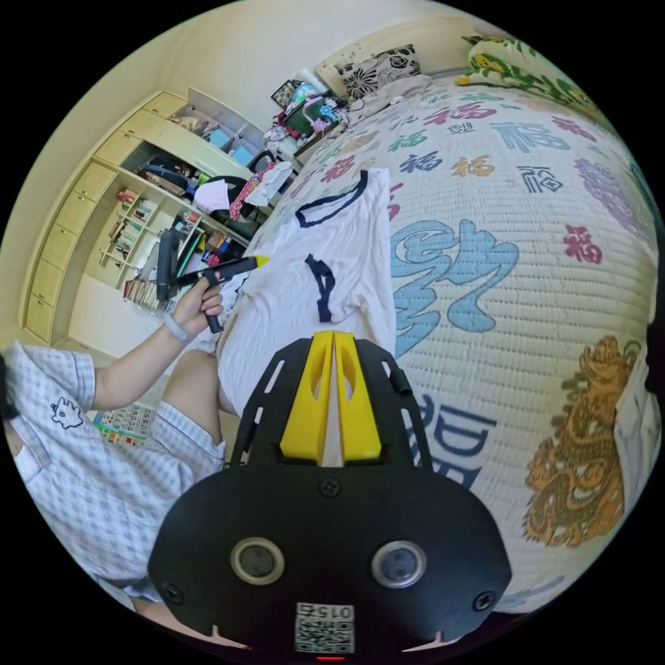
Say the depth of the spot at pixel x=445, y=409. Answer in a sentence.

It's roughly 13.5 cm from the lens.

does the spot at pixel x=237, y=173 sit closer to the lens than the spot at pixel x=215, y=435 does
Yes or no?

No.

What's the range from the camera to the spot at pixel x=447, y=201? Answer in a sentence.

It's roughly 18.9 cm from the lens.

Please report the distance between the lens and the spot at pixel x=377, y=405. Tell me briefly.

Maybe 7.4 cm.

Let me know the depth of the spot at pixel x=241, y=207. Tell me briefly.

Roughly 119.4 cm.

Let me know the depth of the spot at pixel x=475, y=445. Tell me briefly.

Somewhere near 10.9 cm.

What is the true 3D distance from the spot at pixel x=241, y=207 to the spot at pixel x=475, y=445? Answer in a sentence.

They're about 172.1 cm apart.

